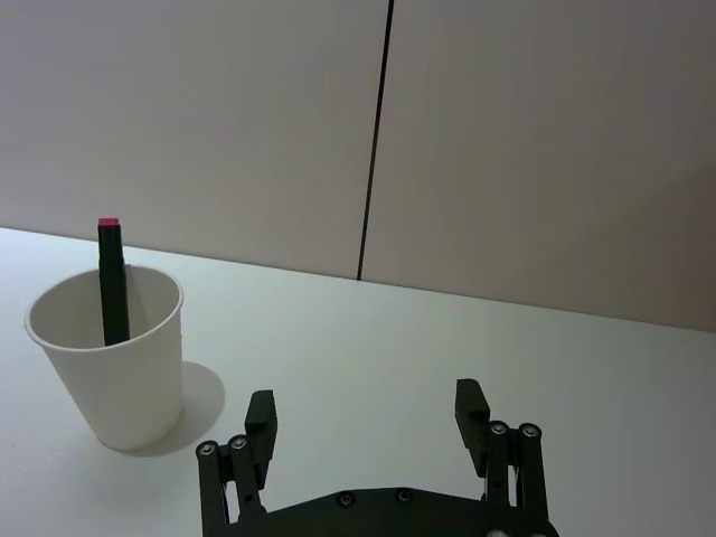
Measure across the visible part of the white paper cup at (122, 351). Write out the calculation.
Actual size ≈ 8.3 cm
Endpoints: (67, 388), (179, 313)
Size in pixels = sqrt((179 - 67)^2 + (388 - 313)^2) = 135 px
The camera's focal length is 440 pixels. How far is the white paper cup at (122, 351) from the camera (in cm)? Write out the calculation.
Depth = focal length * actual size / size in pixels = 440 * 8.3 / 135 = 27.1 cm
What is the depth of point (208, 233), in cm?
51.8
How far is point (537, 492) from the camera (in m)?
0.137
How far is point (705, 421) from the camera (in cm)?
40.0
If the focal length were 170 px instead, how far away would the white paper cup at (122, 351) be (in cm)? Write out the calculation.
Depth = focal length * actual size / size in pixels = 170 * 8.3 / 135 = 10.5 cm
